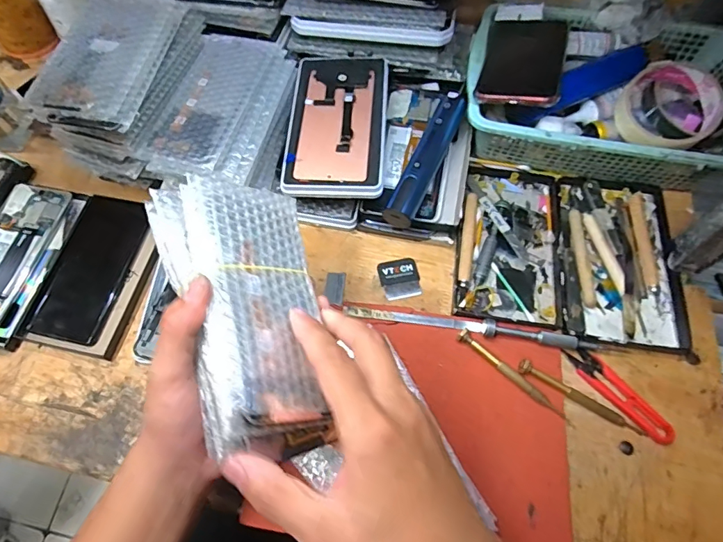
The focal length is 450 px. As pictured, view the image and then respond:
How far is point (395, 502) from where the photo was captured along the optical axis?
21.8 cm

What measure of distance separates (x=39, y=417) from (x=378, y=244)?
0.360 meters

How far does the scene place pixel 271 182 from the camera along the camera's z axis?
1.557ft

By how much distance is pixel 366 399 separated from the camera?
0.763 ft

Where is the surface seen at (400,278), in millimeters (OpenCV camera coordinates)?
(38, 7, 459)

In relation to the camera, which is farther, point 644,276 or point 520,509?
point 644,276

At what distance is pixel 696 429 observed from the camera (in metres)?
0.405

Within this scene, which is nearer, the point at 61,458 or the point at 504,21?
the point at 61,458

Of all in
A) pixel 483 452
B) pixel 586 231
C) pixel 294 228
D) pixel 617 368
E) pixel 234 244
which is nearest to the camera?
pixel 234 244

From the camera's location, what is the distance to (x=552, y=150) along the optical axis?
0.479 m

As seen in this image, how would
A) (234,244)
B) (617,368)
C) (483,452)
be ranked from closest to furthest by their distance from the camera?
(234,244) < (483,452) < (617,368)

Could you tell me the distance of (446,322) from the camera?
434 mm

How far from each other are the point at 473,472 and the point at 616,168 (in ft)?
1.092

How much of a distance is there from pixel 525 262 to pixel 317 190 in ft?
0.714

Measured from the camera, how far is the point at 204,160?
0.412 metres

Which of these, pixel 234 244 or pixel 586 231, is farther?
pixel 586 231

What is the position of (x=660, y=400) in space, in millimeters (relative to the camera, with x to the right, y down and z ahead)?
(256, 112, 417)

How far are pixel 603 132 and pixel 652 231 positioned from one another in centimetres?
11.0

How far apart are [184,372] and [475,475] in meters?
0.250

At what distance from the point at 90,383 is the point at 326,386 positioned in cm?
28.6

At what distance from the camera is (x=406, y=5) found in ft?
1.539

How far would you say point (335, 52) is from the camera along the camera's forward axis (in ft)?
1.657

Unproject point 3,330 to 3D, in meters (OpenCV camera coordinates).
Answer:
(-0.349, 0.058, 0.408)
